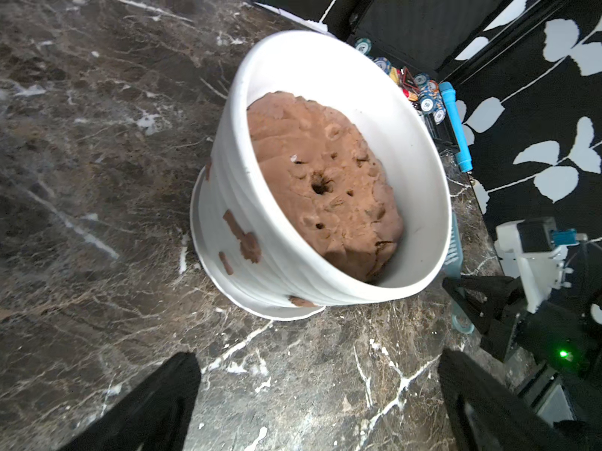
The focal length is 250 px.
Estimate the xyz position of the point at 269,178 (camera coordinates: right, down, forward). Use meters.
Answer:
(-0.025, -0.036, 0.207)

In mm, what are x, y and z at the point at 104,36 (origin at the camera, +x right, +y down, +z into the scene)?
(-219, -199, 293)

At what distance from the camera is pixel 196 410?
0.240 m

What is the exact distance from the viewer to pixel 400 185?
10.78 inches

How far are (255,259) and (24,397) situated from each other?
193 millimetres

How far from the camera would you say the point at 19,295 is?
0.210 meters

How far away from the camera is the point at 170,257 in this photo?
0.866ft

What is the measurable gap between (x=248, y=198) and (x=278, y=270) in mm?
48

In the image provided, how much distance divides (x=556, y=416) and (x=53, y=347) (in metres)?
0.830

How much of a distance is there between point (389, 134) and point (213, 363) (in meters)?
0.283

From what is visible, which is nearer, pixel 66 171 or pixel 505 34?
pixel 66 171

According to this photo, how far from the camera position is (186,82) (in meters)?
0.326

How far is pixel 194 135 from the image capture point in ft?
1.022

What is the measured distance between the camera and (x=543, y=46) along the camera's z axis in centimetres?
56.3

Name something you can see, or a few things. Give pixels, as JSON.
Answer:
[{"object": "brush", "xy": [454, 250]}]

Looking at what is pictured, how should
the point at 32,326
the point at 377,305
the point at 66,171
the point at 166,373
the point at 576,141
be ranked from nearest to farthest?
1. the point at 166,373
2. the point at 32,326
3. the point at 66,171
4. the point at 377,305
5. the point at 576,141

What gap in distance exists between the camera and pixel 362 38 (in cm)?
50.5

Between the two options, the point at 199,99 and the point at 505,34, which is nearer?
the point at 199,99
